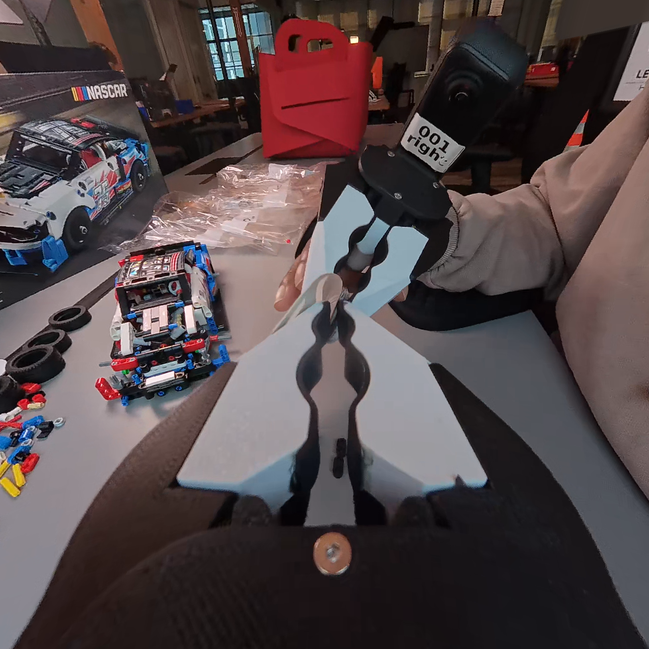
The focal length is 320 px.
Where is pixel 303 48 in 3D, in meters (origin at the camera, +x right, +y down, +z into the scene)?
(-0.052, -0.709, 0.852)

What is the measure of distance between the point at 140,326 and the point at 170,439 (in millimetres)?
333

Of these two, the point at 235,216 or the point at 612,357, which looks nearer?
the point at 612,357

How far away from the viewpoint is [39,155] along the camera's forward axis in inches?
19.15

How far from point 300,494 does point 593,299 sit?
287 mm

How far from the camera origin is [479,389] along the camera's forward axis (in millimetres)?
285

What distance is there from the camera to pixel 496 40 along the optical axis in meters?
0.164

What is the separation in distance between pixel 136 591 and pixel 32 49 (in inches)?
40.99

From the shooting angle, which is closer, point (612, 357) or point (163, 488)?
point (163, 488)

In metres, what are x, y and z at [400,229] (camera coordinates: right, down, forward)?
(0.050, -0.062, 0.209)

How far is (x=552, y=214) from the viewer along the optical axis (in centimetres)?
33.0

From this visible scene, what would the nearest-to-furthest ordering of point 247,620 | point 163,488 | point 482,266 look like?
point 247,620, point 163,488, point 482,266

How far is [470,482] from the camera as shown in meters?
0.063

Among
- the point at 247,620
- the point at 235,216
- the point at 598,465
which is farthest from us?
the point at 235,216

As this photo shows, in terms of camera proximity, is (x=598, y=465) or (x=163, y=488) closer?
(x=163, y=488)

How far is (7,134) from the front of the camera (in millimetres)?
454

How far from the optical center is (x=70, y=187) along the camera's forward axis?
528 mm

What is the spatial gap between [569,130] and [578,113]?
0.043 metres

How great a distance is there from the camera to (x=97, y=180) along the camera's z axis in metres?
0.560

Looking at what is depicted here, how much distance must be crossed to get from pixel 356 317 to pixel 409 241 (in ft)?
0.366

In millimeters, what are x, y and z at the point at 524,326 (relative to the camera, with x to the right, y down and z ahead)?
(222, 3, 347)

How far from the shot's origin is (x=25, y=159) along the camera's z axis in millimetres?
474

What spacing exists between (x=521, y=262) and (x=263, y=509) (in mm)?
365
